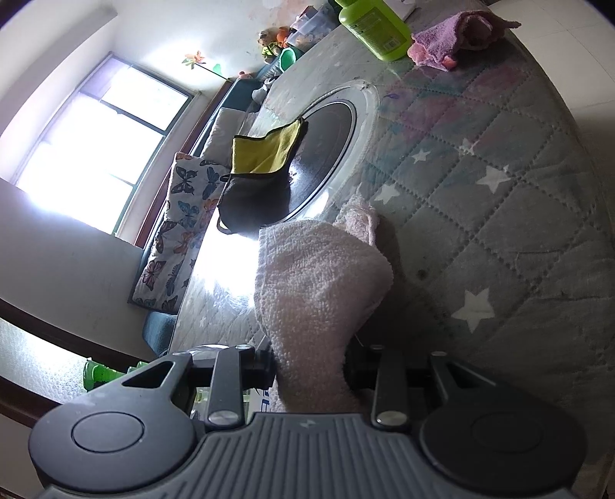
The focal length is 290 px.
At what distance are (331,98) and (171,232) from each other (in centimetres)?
162.9

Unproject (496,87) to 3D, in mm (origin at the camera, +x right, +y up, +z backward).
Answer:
(162, 154, -169)

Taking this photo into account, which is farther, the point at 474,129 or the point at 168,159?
the point at 168,159

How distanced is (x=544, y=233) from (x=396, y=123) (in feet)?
0.641

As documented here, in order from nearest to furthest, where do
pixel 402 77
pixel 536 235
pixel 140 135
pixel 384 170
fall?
pixel 536 235 → pixel 384 170 → pixel 402 77 → pixel 140 135

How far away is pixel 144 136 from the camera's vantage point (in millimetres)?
2481

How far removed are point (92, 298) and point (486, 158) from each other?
212.5 centimetres

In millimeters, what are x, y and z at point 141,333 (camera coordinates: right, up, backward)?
(-1164, -470, -1725)

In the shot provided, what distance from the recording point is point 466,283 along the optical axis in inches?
5.94

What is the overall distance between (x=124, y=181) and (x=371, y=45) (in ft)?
9.361

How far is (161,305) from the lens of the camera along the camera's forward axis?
1.617 metres

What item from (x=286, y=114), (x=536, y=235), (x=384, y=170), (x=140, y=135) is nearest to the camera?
(x=536, y=235)

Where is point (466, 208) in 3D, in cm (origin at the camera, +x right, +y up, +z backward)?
(10.6, 3.9, -16.7)

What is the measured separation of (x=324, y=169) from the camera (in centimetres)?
34.0

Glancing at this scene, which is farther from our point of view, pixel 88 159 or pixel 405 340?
pixel 88 159

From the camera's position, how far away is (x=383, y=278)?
13.0 centimetres

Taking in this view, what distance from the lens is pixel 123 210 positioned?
7.502 ft

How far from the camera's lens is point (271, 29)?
6.205ft

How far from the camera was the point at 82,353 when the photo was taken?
4.982ft

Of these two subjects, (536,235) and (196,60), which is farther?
(196,60)

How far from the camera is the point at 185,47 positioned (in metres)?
2.095

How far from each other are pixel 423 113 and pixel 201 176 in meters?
1.940
